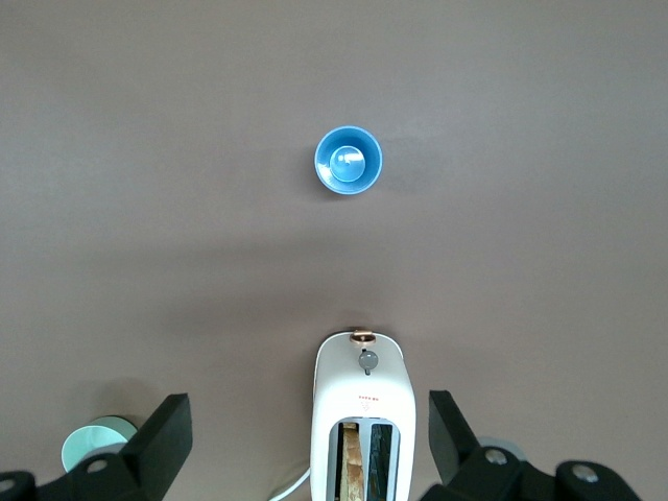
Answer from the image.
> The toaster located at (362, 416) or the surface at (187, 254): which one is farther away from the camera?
the surface at (187, 254)
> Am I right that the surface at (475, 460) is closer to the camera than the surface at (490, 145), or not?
yes
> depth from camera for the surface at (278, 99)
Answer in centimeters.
59 centimeters
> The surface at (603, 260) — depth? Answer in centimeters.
62 centimeters
